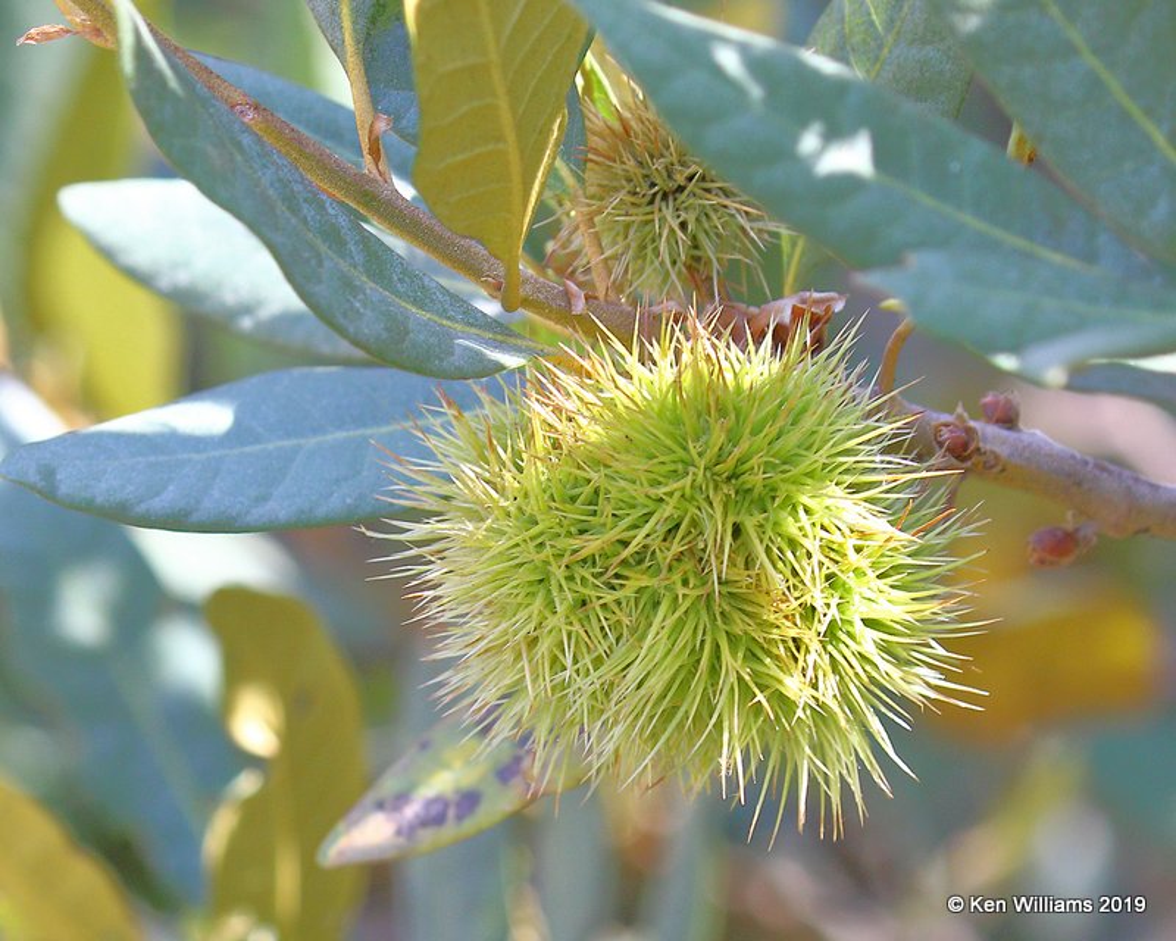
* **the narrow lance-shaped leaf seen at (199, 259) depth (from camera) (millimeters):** 148
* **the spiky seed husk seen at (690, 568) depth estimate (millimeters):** 113
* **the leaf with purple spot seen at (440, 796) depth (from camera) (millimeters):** 136
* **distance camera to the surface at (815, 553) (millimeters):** 111
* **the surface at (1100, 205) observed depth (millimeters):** 105
